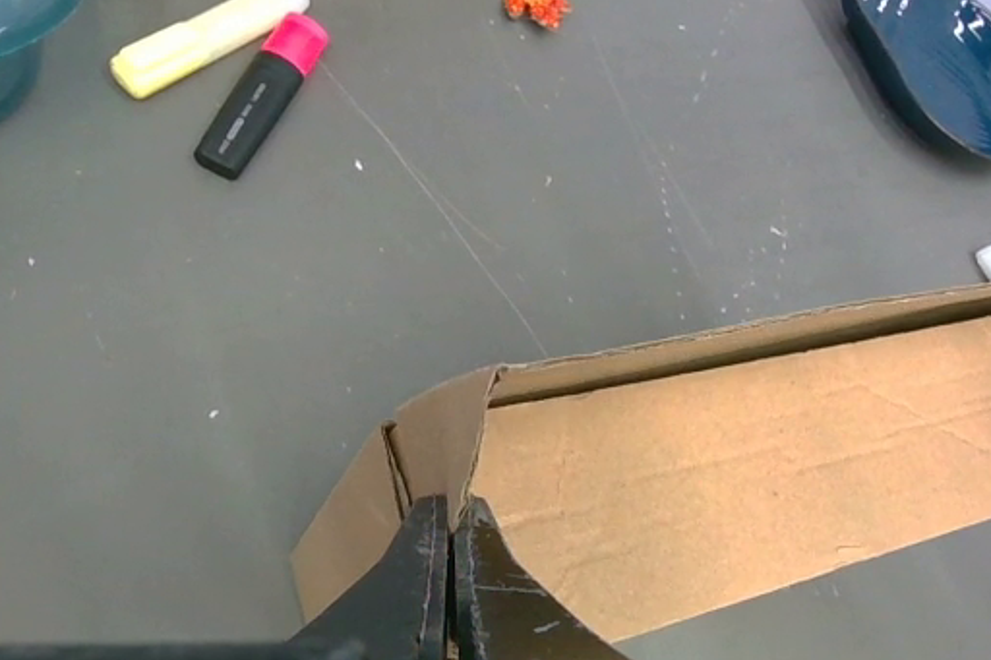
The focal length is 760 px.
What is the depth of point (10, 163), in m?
0.350
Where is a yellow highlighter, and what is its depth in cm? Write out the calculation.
Pixel: (182, 49)
Edges: (200, 14), (221, 57)
Apparent span = sqrt((221 - 200)^2 + (57 - 14)^2) = 48 px
Real span: about 2.4 cm
Depth = focal length * real span / apparent span = 760 * 2.4 / 48 = 38.0 cm
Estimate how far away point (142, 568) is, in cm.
31.4
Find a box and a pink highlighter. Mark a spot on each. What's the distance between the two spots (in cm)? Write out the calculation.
Box: pixel (668, 480), depth: about 18.9 cm
Pink highlighter: pixel (277, 70), depth: about 39.3 cm
Difference across the image: about 24.5 cm
Depth difference = 39.3 - 18.9 = 20.4 cm
Distance = sqrt(difference across the image^2 + depth difference^2) = sqrt(24.5^2 + 20.4^2) = 31.9 cm
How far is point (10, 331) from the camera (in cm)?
32.7
